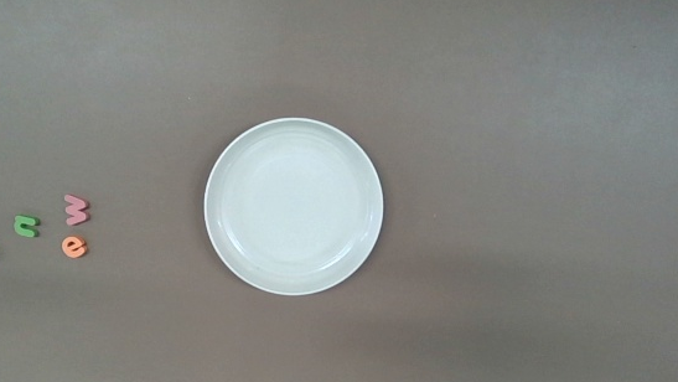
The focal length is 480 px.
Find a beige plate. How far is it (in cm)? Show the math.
Location: (294, 207)
Endpoints: (203, 207), (383, 207)
Size in the image = 383 - 203 = 180 px
Actual size ≈ 19.9 cm
Distance = focal length · actual size / size in the image = 480 · 19.9 / 180 = 53.1 cm
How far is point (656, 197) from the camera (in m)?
0.545
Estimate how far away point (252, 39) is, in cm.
51.0
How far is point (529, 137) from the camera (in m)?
0.531
